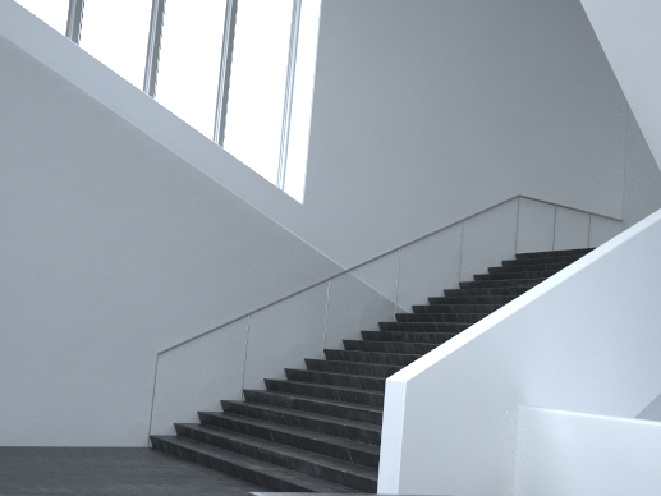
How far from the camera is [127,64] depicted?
1627 cm

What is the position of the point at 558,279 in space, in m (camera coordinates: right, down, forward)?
(2.38, 0.33, 11.79)

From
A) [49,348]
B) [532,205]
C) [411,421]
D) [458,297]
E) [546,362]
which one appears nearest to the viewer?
[411,421]

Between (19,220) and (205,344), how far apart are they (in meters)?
3.29

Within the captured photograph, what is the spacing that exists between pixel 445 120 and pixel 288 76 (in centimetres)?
318

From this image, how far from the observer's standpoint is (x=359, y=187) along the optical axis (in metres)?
18.4

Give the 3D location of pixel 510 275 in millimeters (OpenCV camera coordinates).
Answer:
(3059, 464, 19126)

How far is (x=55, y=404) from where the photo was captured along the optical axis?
583 inches

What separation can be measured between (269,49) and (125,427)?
6.34m

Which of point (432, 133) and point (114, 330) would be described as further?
point (432, 133)

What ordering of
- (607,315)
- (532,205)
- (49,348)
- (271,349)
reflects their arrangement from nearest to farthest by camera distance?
(607,315) < (49,348) < (271,349) < (532,205)

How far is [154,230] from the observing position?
1581 centimetres

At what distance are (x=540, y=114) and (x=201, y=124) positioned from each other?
7.46 meters

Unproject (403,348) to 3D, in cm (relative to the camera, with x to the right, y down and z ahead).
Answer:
(105, 144, 1631)

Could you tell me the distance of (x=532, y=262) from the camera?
782 inches

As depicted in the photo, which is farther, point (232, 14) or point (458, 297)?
point (458, 297)

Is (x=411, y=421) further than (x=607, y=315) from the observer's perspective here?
No

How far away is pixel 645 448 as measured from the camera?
9331mm

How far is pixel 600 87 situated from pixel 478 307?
7712 mm

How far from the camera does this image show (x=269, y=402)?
627 inches

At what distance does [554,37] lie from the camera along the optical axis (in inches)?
861

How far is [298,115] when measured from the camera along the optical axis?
1793 cm

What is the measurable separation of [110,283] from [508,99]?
29.4 ft
